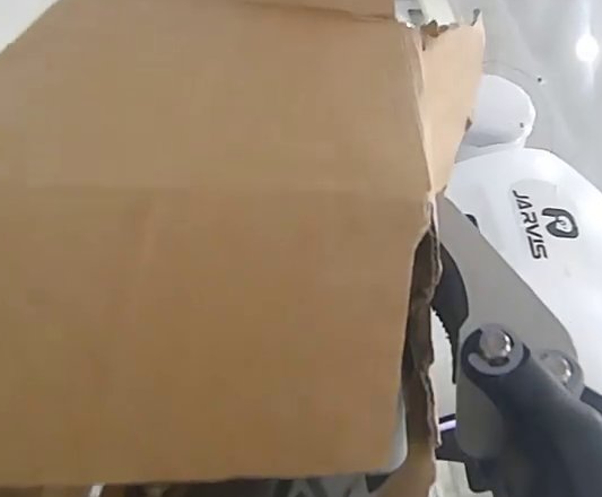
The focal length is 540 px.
Is the camera more than 0.03 m away from the spot at pixel (33, 453)?
A: Yes B: No
A
Find the depth of the spot at pixel (220, 172).
A: 0.175 m B: 0.115 m C: 0.076 m D: 0.265 m
C
What's the depth of the spot at pixel (375, 89) in this frame?
A: 0.091 m B: 0.062 m
A
Give me the depth of the spot at pixel (9, 273).
A: 0.074 m B: 0.041 m
A
Please report the distance between the lens and the spot at pixel (268, 390).
A: 0.067 m B: 0.128 m
A
